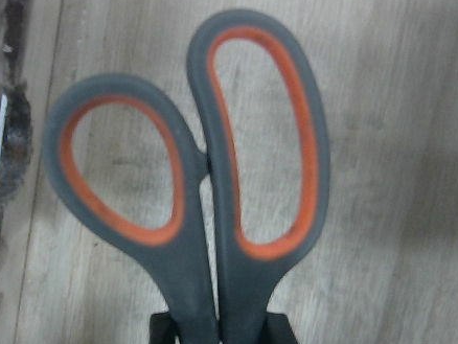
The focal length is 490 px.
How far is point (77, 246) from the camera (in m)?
0.243
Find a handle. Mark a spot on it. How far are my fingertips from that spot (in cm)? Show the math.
Where the fingertips would meet: pixel (221, 338), depth ≈ 15.9 cm
Handle: pixel (251, 268), depth ≈ 14.3 cm
Forward = object depth - fingertip depth = 14.3 - 15.9 = -1.6 cm
Right of the fingertips ≈ 0.8 cm
Down from the fingertips ≈ -2.4 cm
Straight-line distance = sqrt(forward^2 + right^2 + down^2) = sqrt((-1.6)^2 + 0.8^2 + (-2.4)^2) = 3.0 cm
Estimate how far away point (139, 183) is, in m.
0.241
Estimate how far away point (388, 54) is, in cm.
23.0
